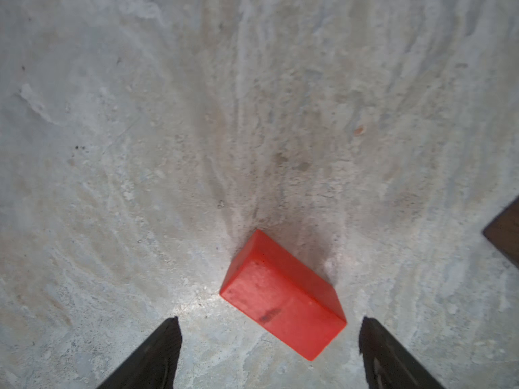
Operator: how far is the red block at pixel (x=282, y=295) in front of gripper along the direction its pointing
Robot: Around 0.7 in
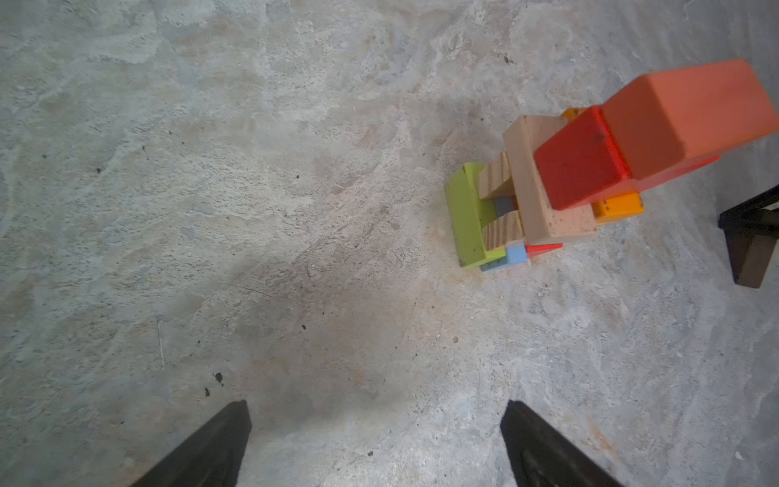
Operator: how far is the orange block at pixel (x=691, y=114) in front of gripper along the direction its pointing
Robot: Around 1.4 in
